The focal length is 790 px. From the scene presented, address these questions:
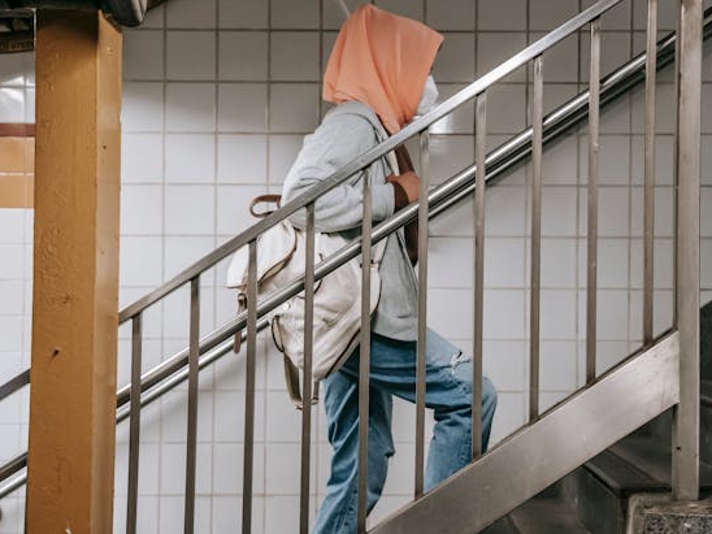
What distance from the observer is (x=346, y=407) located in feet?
7.69

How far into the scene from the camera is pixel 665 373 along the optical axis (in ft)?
6.00

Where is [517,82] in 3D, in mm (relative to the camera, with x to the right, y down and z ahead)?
(588, -671, 2851)

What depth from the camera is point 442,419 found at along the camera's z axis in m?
2.10

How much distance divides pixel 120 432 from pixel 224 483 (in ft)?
1.39

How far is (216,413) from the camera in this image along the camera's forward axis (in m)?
2.94

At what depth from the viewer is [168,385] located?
2885 mm

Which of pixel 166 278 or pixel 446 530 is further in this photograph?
pixel 166 278

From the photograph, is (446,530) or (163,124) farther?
(163,124)

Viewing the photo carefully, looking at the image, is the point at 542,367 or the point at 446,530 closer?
the point at 446,530

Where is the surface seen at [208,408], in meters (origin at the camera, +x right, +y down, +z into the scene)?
(-0.54, 0.52, 2.95)

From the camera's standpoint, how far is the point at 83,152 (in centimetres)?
179

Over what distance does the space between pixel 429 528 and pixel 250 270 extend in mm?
740

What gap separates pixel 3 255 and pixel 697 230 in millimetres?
2407

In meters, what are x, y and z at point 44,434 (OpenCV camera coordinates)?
(-0.68, 0.37, 1.79)

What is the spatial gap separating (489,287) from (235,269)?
105 centimetres

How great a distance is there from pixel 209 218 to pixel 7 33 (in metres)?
0.97

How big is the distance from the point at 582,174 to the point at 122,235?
5.57 feet

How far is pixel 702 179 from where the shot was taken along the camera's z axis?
2.80m

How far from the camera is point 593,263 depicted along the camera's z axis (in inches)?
71.9

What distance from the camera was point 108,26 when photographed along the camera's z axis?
1.84 metres
